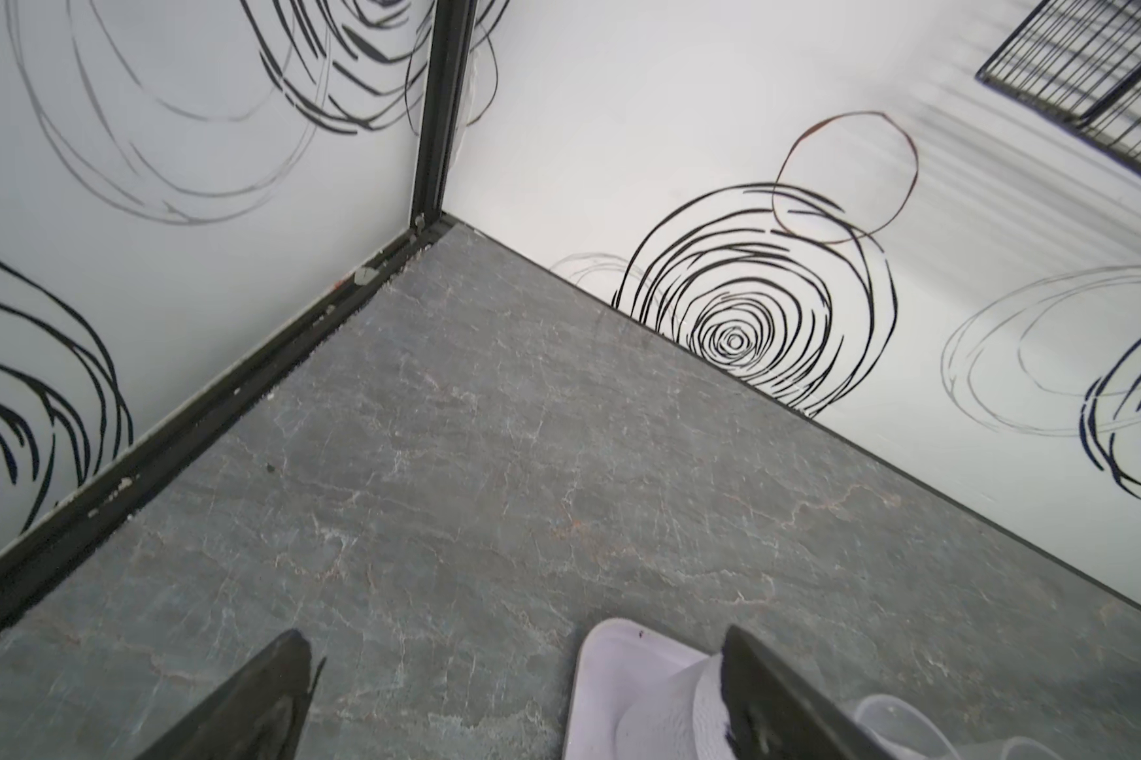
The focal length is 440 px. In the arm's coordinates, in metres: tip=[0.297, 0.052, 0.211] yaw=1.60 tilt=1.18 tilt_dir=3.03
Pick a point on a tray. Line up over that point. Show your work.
Tray: pixel (607, 678)
Going straight down, the gripper lands at: (399, 738)
Offset right in the image ≈ 0.131 m
Offset up in the image ≈ 0.031 m
Image right, in the arm's axes = (cos(yaw), sin(yaw)) = (cos(1.60), sin(1.60)) = (-0.029, 1.000)
Image up, in the arm's axes = (-sin(yaw), cos(yaw)) = (-1.000, -0.029)
Move = offset right × image right + offset up × image up = 0.131 × (-0.029, 1.000) + 0.031 × (-1.000, -0.029) = (-0.035, 0.130) m
Goal = tip + move = (0.297, 0.052) + (-0.035, 0.130) = (0.262, 0.182) m
Length of the move = √((-0.035)² + 0.130²) = 0.135 m
Lined up to begin with (within 0.02 m)? 0.135 ≥ 0.02, so no
